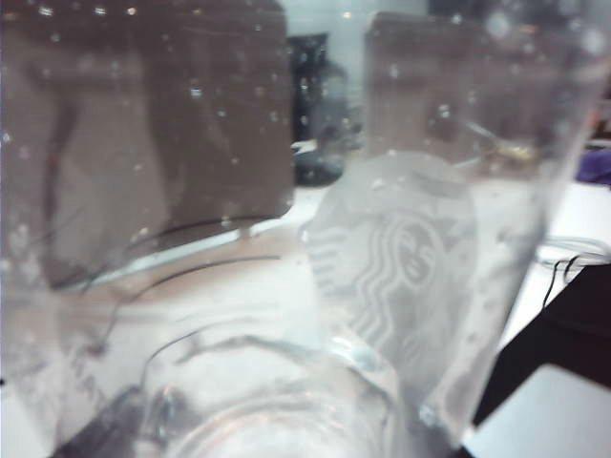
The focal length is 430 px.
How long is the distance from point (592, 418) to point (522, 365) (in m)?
0.081

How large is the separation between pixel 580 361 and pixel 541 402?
96 mm

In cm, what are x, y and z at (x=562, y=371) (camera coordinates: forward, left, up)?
(32.1, -18.4, -10.5)

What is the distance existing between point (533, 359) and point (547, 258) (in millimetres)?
260

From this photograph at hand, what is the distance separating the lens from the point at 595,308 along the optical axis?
0.442m

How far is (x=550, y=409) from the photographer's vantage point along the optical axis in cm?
28.6

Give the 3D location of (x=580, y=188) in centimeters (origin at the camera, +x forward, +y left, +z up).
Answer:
(93.4, -57.3, 8.9)

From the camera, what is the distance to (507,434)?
267mm

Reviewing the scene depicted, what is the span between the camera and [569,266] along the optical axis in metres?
0.553

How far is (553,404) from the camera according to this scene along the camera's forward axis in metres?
0.291

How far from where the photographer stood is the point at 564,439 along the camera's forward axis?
263mm

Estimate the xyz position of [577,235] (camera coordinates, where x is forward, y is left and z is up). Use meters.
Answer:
(0.662, -0.400, -0.008)

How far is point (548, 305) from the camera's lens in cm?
45.2

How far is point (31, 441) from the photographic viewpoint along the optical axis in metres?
0.302

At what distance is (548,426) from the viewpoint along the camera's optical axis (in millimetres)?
273

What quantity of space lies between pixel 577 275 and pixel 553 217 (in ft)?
0.829
